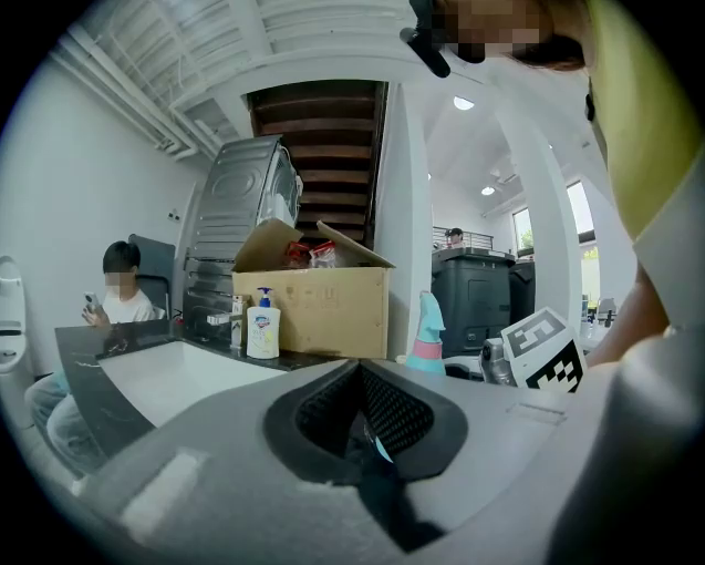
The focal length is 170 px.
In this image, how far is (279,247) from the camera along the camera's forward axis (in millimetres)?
738

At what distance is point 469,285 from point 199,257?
150.5 cm

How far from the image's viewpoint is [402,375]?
8.1 cm

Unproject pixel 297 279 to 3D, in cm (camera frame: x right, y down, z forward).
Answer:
(-16.1, -0.8, 47.4)

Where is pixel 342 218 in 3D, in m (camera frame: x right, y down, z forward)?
(-0.128, -0.811, 2.043)

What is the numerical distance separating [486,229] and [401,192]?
7.958 metres

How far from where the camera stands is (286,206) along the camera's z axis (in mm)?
1013

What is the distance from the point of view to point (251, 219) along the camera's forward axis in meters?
0.770

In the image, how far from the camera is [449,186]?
5486mm

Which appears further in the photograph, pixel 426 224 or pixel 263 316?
pixel 426 224

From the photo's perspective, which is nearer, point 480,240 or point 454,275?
point 454,275

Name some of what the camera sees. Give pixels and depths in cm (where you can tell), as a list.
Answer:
- cardboard box [314, 310]: 48.0 cm
- bottle [427, 332]: 16.0 cm
- soap dispenser [262, 328]: 41.2 cm
- person [115, 293]

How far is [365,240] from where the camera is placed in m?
2.173

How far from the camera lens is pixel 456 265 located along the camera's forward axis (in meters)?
0.811

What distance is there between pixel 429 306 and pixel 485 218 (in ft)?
29.231

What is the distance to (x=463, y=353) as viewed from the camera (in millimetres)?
752

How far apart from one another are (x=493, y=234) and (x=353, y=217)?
7872 mm

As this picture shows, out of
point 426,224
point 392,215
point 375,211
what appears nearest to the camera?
point 426,224
